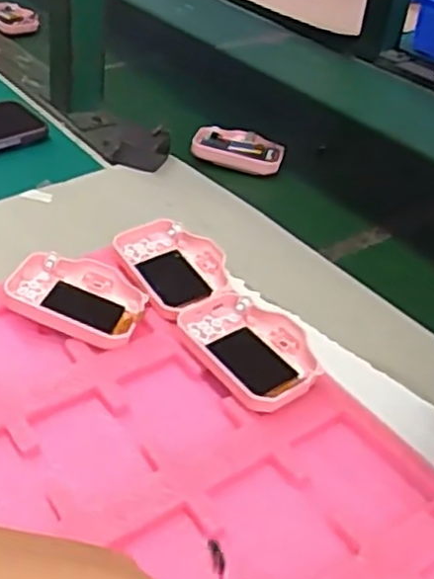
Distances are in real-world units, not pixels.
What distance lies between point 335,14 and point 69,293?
2.858ft

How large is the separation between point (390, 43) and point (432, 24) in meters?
0.06

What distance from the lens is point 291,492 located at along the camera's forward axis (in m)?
0.38

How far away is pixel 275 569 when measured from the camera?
34.2cm

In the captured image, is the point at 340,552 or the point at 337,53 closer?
the point at 340,552

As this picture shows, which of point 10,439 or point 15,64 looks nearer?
point 10,439

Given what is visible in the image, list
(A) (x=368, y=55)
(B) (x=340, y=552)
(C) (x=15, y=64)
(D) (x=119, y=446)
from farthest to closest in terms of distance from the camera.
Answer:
1. (A) (x=368, y=55)
2. (C) (x=15, y=64)
3. (D) (x=119, y=446)
4. (B) (x=340, y=552)

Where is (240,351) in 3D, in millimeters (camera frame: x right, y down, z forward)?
(14, 36, 445)

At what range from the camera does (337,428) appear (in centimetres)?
40.9

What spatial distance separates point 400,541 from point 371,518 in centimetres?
1.6

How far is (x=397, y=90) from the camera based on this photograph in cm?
87.6

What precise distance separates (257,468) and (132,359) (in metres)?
0.10

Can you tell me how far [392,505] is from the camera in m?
0.37

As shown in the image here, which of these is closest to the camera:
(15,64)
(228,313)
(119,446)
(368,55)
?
(119,446)

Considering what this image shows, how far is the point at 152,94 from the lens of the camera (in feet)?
2.70

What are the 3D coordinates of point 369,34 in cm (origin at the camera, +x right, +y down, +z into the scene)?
(21.1, -35.2, 97.9)

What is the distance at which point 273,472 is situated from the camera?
0.38 meters

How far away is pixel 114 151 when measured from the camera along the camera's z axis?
629 millimetres

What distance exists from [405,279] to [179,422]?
0.26 metres

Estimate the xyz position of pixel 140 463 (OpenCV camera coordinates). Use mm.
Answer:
(-39, 87, 378)

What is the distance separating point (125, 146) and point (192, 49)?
396 mm

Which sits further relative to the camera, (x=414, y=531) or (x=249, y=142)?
(x=249, y=142)

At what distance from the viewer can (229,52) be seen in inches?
36.65
